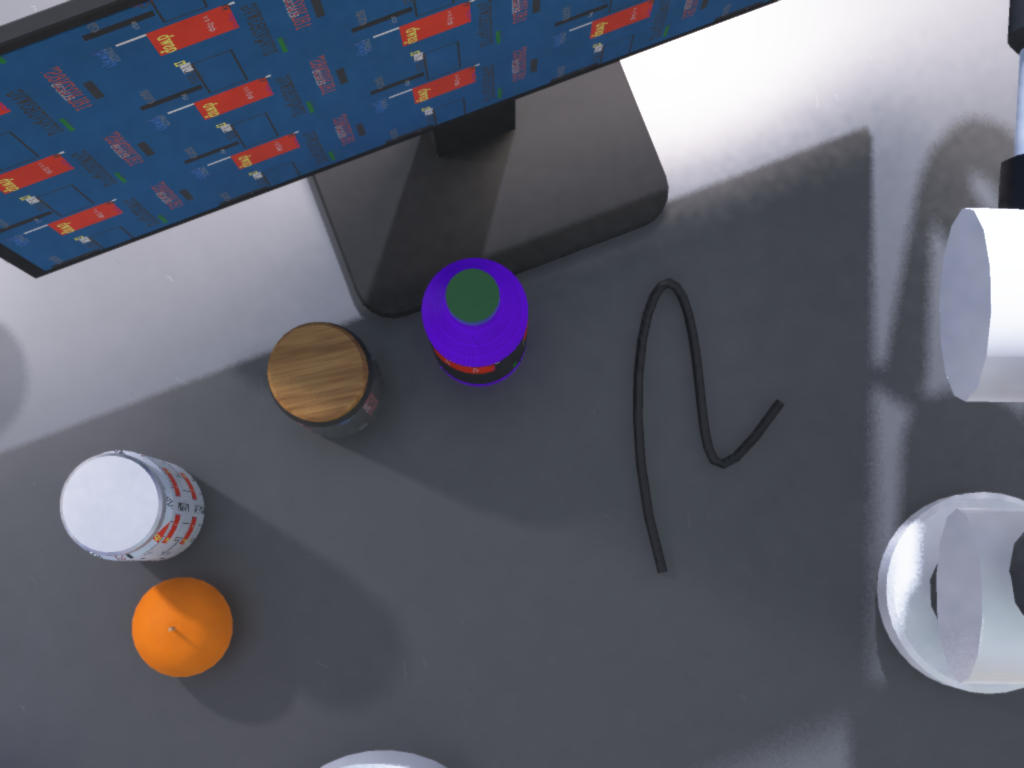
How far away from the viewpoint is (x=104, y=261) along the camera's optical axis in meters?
1.114

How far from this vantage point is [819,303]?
3.643 feet

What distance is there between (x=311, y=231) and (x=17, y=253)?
23.6 centimetres

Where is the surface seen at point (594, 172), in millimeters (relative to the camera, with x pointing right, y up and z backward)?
(55, 140, -1110)

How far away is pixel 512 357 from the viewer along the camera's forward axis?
1.023 meters

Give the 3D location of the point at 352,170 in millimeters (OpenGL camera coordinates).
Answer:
(-106, 142, -1110)

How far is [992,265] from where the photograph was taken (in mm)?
787

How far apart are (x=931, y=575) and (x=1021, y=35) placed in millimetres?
367

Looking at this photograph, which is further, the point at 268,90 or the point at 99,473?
the point at 99,473

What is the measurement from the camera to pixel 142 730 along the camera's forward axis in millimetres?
1081

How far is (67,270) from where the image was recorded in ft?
3.652

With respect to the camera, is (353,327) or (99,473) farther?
(353,327)

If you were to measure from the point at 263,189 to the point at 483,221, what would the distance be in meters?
0.174

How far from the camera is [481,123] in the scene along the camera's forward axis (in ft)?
3.500

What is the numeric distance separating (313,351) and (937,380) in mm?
414

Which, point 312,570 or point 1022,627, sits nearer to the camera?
point 1022,627

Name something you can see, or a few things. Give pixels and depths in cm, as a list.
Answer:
- jar (325, 379): 99.4 cm

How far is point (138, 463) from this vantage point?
3.193ft
